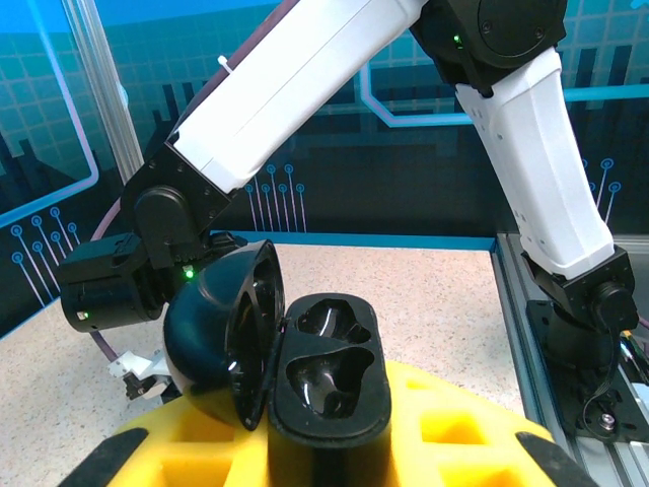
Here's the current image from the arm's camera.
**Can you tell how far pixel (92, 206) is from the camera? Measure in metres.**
About 0.761 m

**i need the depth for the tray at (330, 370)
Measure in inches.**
About 2.9 in

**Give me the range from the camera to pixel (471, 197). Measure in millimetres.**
About 697 mm

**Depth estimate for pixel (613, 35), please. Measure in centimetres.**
About 54.4 cm

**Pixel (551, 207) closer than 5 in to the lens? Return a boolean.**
False

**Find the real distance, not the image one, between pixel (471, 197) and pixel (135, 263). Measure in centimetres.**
About 57.7 cm

